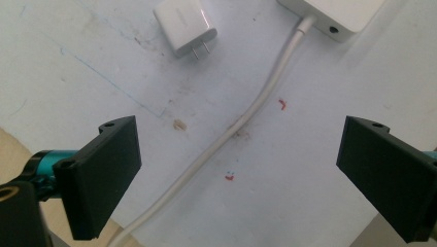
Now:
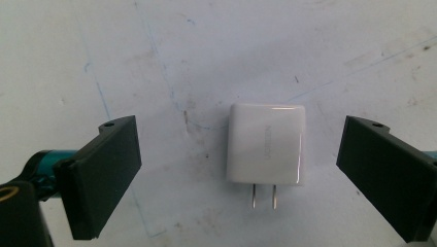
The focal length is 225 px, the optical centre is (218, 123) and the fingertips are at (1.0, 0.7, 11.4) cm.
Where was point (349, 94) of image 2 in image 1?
out of view
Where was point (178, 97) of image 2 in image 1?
[126, 32]
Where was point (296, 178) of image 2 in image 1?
[207, 25]
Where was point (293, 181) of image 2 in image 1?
[206, 28]
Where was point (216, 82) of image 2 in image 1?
[142, 9]
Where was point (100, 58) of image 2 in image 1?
[65, 40]
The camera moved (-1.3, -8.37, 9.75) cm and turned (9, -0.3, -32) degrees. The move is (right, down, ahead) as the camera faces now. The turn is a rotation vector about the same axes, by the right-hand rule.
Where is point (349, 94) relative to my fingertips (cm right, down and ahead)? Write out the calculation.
In image 1: out of view, so can't triangulate
Estimated depth ≈ 16.1 cm
Right of the camera = (x - centre x) × depth / focal length = (349 - 218) × 16.1 / 225 = 9.4 cm
Down from the camera = (y - centre y) × depth / focal length = (94 - 123) × 16.1 / 225 = -2.1 cm
From the fingertips = (right, down, depth) - fingertips = (9.4, -2.1, 16.1) - (1.0, 0.7, 11.4) = (8.4, -2.8, 4.7) cm
Is that point where the fingertips would close? no
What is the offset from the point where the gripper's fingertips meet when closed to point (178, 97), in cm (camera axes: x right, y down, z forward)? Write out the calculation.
In image 1: (126, 32)
Lens distortion: small
Corrected for the turn = (126, 32) rotated by (-9, 0.3, 32) degrees = (182, 38)
Parallax in y = 38 - 97 = -59 px
Pixels from centre = 38 - 123 = -85 px
Depth = (focal length × move down - pixels from centre × move ahead) / parallax = (225 × (-8.37) - (-85) × 9.75) / (-59) = (-1883.25 - (-828.75)) / (-59) = -1054.5 / (-59) = 17.9 cm
Right of the camera = (x - centre x) × depth / focal length = (178 - 218) × 17.9 / 225 = -3.2 cm
Down from the camera = (y - centre y) × depth / focal length = (97 - 123) × 17.9 / 225 = -2.1 cm
From the fingertips = (right, down, depth) - fingertips = (-3.2, -2.1, 17.9) - (1.0, 0.7, 11.4) = (-4.2, -2.8, 6.5) cm
Is that point where the fingertips would close? no
